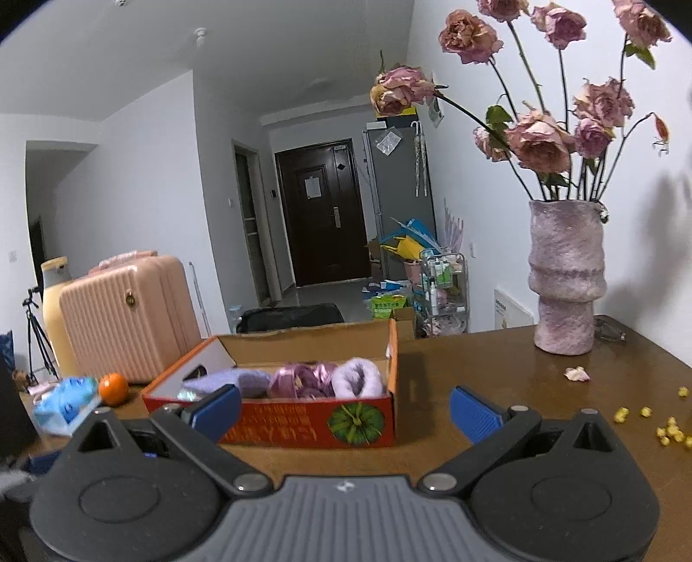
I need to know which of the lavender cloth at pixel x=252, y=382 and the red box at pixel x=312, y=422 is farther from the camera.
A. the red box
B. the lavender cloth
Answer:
B
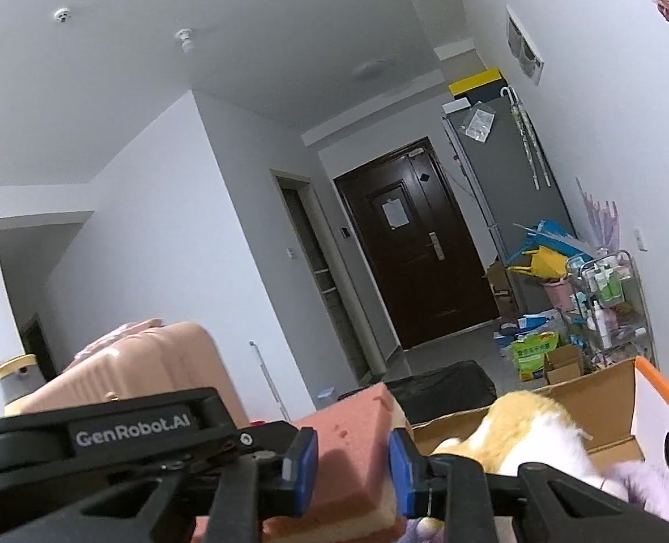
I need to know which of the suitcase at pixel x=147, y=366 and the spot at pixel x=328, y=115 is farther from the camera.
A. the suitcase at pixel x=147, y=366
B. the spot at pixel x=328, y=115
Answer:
B
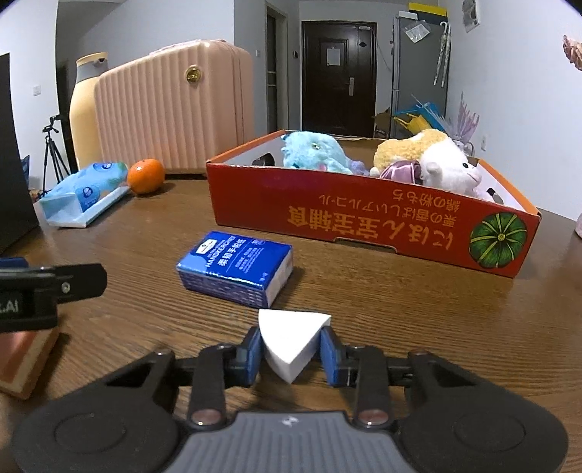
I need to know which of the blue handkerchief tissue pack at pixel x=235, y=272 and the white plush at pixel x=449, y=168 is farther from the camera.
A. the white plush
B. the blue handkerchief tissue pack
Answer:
A
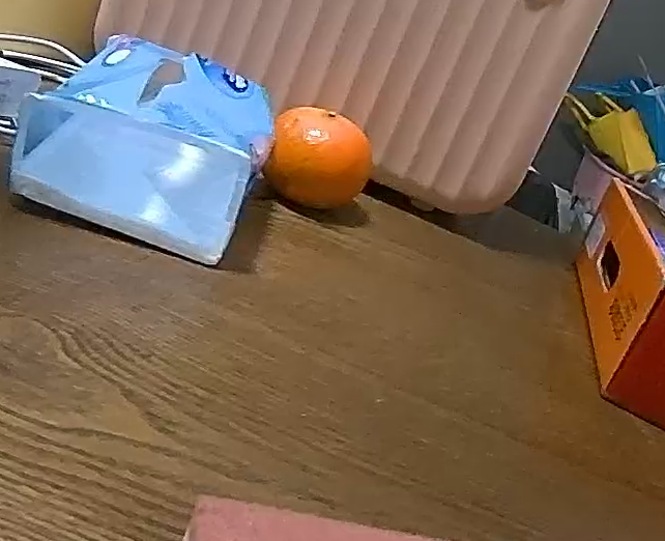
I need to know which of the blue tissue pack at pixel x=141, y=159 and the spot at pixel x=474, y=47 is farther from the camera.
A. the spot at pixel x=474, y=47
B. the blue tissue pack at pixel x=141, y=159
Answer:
A
